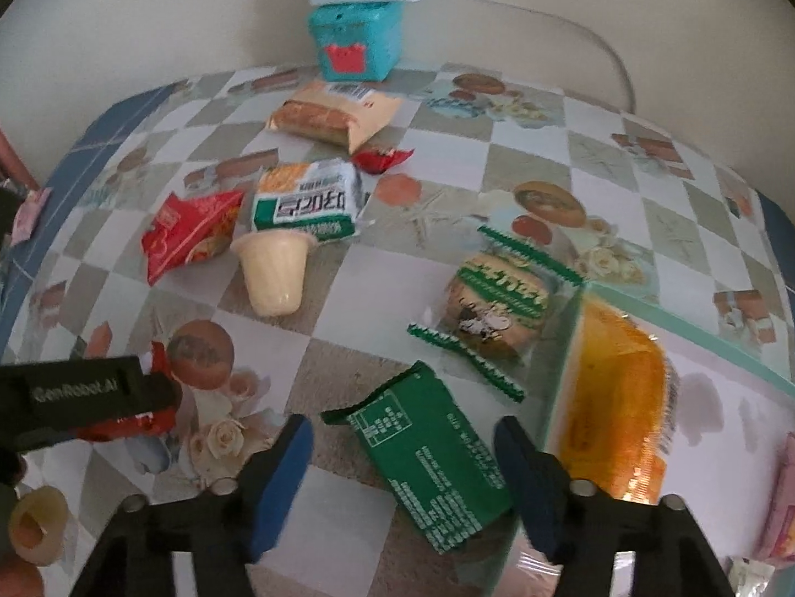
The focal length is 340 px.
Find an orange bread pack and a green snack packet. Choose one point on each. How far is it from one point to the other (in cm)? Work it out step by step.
Orange bread pack: at (340, 113), depth ~ 20.1 cm
Green snack packet: at (410, 427), depth ~ 13.0 cm
Difference across the image ~ 19.5 cm
Depth difference = 20.1 - 13.0 = 7.1 cm
Distance = sqrt(difference across the image**2 + depth difference**2) = sqrt(19.5**2 + 7.1**2) = 20.8 cm
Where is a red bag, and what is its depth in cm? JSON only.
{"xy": [190, 230], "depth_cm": 15.3}
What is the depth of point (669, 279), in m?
0.18
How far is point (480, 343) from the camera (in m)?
0.15
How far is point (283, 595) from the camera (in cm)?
12.0
